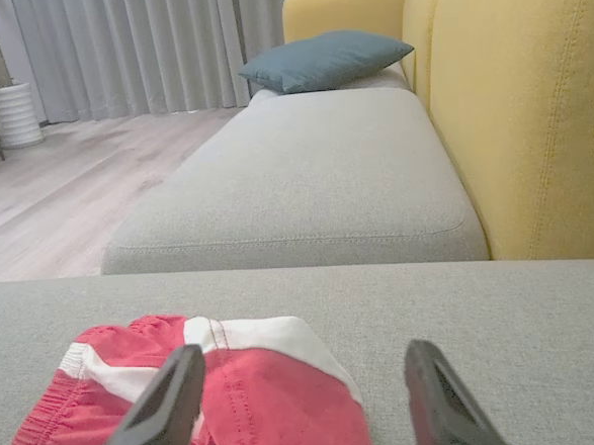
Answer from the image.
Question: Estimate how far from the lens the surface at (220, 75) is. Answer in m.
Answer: About 3.88 m

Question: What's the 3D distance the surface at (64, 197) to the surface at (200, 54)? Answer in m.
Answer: About 1.99 m

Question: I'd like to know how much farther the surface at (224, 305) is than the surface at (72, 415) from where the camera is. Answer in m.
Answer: About 0.18 m

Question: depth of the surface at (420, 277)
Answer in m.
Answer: About 0.46 m

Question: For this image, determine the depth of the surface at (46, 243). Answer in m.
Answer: About 1.72 m

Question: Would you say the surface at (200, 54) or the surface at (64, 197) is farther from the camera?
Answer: The surface at (200, 54)

